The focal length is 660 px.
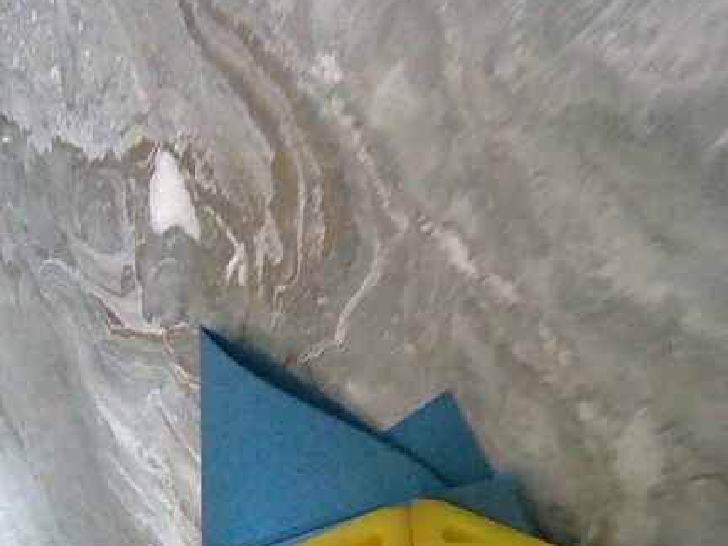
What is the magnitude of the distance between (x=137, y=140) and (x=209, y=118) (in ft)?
0.10

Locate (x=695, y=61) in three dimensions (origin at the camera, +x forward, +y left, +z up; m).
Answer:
(0.057, -0.030, 0.019)

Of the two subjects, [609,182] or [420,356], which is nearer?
[609,182]

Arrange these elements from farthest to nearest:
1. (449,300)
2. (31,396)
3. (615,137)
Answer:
(31,396) > (449,300) > (615,137)

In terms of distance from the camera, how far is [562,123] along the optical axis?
68 mm

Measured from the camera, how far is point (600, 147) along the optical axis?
0.215ft

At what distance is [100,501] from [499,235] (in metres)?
0.18

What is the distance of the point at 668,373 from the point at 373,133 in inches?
1.93

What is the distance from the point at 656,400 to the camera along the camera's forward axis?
0.07 metres

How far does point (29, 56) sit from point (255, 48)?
4.48 inches

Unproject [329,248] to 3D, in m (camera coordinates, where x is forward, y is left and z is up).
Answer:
(0.102, 0.005, 0.004)

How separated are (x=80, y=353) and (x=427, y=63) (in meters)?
0.16

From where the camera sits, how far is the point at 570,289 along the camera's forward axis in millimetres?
71

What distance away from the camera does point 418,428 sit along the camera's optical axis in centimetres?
9.2

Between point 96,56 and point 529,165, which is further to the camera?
point 96,56

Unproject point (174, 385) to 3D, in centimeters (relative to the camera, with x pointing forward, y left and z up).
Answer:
(15.3, 4.3, -2.6)

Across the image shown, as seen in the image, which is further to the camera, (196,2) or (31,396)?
(31,396)

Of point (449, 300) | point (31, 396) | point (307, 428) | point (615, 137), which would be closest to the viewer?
point (615, 137)

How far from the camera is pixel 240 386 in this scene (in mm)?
123

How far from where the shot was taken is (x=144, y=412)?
0.17m

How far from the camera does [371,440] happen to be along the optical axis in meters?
0.10

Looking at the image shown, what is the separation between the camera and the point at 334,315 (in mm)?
103
